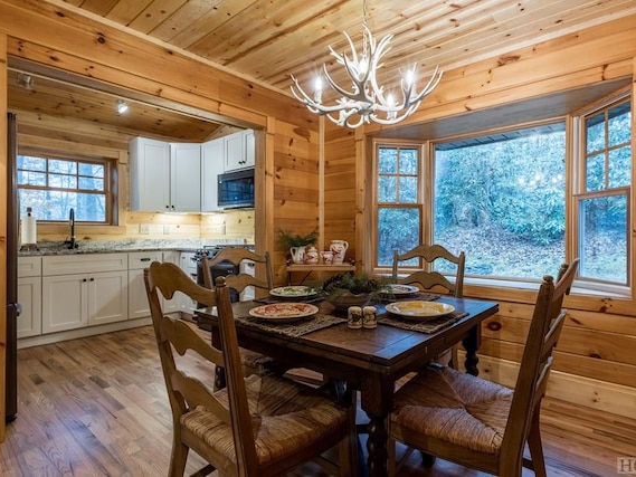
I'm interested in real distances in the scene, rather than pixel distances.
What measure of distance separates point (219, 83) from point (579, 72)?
2498mm

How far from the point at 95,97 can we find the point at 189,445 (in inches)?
159

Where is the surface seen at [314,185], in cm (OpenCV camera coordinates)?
(-3, -52, 365)

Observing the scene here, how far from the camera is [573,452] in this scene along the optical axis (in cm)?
178

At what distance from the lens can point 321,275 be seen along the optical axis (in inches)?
137

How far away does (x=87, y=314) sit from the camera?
380cm

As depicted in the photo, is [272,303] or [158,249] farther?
[158,249]

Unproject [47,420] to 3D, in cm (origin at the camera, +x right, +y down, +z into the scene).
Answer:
(-157, 106, 220)

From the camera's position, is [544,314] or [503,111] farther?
[503,111]

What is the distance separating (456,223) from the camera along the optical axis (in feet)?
10.7

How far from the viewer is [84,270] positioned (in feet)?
12.4

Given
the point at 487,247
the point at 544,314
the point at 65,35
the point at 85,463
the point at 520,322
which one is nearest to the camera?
the point at 544,314

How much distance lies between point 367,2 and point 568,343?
247 cm

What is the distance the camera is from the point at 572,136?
8.55 ft

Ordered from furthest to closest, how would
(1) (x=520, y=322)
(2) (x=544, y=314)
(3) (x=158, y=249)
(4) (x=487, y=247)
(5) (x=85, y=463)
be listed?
(3) (x=158, y=249), (4) (x=487, y=247), (1) (x=520, y=322), (5) (x=85, y=463), (2) (x=544, y=314)

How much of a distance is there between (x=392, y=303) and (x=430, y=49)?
6.35ft

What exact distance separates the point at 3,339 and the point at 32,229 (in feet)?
6.56

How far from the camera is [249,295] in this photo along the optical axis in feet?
12.2

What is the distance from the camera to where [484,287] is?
2723 millimetres

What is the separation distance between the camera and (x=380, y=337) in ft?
4.28

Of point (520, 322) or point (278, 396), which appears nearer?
point (278, 396)

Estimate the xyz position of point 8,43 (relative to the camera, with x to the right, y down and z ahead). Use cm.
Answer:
(-160, -102, 197)

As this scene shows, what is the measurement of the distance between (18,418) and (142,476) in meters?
1.11
